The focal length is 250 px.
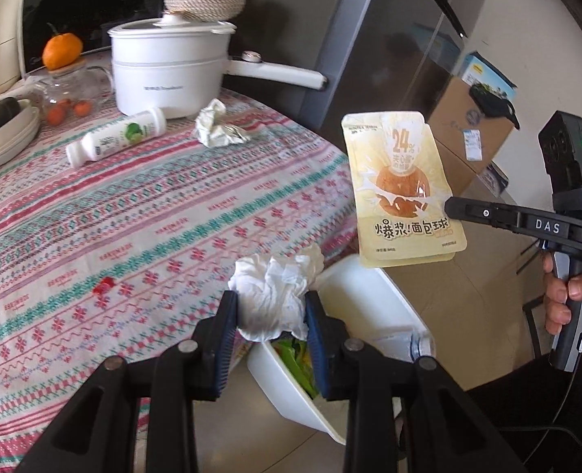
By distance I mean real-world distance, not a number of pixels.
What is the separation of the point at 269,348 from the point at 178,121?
394 millimetres

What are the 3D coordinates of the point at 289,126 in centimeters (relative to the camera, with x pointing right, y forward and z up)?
(-0.1, 46.8, 22.0)

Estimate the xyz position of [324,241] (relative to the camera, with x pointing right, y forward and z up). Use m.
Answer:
(0.041, 0.306, -0.006)

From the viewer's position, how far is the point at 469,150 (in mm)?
809

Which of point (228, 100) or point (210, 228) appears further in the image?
point (228, 100)

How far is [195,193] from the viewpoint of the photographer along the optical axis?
0.298 m

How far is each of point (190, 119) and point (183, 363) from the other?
0.444 metres

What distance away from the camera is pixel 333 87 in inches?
18.48

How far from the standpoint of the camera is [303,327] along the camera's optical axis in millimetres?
116

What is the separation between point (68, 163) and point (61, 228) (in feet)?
0.455

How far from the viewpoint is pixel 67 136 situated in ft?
0.939

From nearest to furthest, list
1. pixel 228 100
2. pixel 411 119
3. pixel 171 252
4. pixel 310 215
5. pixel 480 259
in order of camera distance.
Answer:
pixel 411 119
pixel 171 252
pixel 310 215
pixel 228 100
pixel 480 259

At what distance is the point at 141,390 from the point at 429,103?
1.236m

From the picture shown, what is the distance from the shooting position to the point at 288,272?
12.4 centimetres

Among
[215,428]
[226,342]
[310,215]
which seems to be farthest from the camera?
[215,428]

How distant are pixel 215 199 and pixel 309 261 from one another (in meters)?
0.206

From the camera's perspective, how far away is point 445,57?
71.1cm

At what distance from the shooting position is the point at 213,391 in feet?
0.203

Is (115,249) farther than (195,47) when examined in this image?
No

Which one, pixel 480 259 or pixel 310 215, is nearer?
pixel 310 215

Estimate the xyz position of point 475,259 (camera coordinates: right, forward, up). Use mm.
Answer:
(922, 989, -114)

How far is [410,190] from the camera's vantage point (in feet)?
0.655

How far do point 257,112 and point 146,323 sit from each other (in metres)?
0.440
